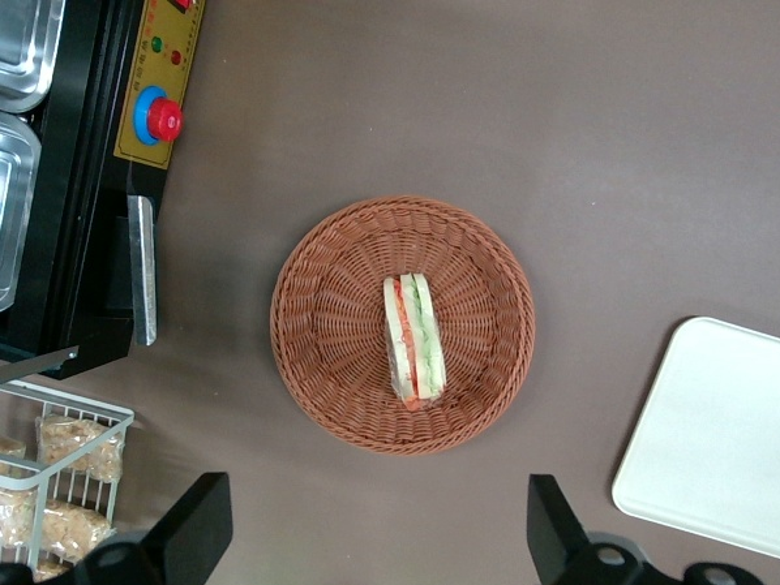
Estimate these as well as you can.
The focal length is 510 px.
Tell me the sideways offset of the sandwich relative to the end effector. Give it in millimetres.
Right: 8mm
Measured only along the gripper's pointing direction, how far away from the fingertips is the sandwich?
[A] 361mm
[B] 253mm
[A] 361mm
